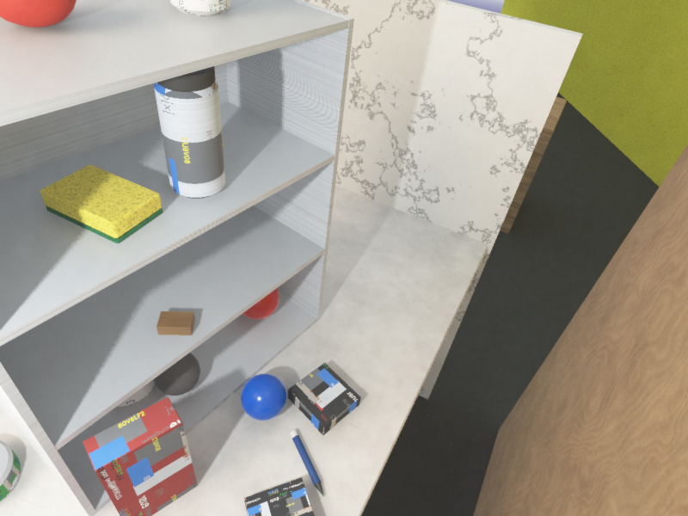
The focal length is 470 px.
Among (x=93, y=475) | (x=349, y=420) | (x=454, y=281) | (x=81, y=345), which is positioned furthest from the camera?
(x=454, y=281)

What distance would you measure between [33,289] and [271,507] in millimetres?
385

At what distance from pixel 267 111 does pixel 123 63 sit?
314 mm

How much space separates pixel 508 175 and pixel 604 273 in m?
0.293

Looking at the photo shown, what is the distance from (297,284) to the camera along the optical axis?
0.837 m

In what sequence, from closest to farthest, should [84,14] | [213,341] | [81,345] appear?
[84,14], [81,345], [213,341]

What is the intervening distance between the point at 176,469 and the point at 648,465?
516 millimetres

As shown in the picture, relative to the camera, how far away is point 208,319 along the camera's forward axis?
2.008 feet

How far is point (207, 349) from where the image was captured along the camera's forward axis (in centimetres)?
77.7

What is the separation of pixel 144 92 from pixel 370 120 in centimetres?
55.6

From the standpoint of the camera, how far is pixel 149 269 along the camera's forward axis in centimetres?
66.6

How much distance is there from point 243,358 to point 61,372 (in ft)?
0.942

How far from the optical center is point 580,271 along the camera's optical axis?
6.819ft

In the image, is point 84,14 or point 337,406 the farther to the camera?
point 337,406

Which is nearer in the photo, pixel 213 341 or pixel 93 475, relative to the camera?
pixel 93 475

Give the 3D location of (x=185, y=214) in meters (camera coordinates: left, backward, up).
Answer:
(0.169, -0.501, 0.046)

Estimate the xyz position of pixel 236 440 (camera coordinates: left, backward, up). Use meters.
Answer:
(0.155, -0.677, -0.263)

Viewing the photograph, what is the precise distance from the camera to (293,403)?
0.728 meters

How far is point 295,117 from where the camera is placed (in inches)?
25.19

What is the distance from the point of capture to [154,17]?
45.3cm

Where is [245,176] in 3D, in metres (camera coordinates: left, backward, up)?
(0.119, -0.567, 0.098)

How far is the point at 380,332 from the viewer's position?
855mm
